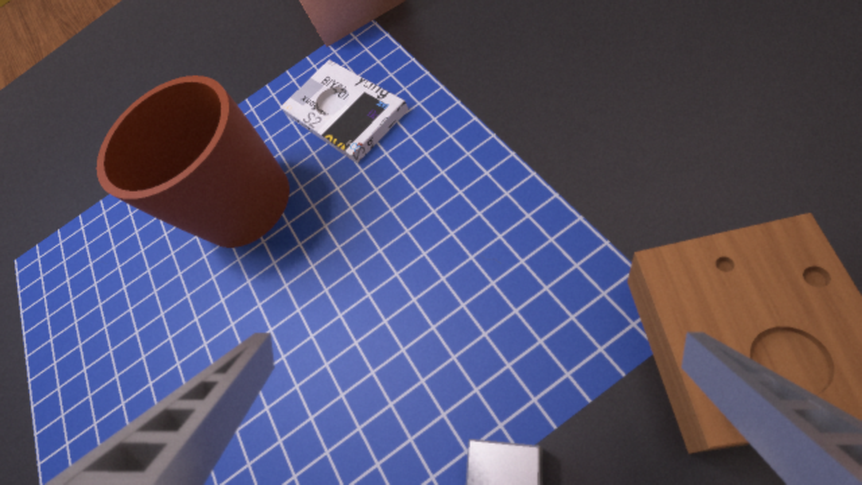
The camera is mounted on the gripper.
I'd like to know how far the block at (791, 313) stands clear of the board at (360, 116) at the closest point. about 15.7 centimetres
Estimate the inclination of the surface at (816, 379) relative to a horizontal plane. about 0 degrees
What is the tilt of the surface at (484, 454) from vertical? about 90 degrees
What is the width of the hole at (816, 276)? about 0.8 centimetres
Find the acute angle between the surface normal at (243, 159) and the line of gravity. about 85 degrees
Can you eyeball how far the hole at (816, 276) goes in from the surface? about 0.4 centimetres
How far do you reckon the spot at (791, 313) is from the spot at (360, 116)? about 22.5 centimetres
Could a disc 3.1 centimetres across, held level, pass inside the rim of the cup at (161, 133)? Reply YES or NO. YES
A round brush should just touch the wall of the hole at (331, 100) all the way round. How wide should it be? about 2.3 centimetres
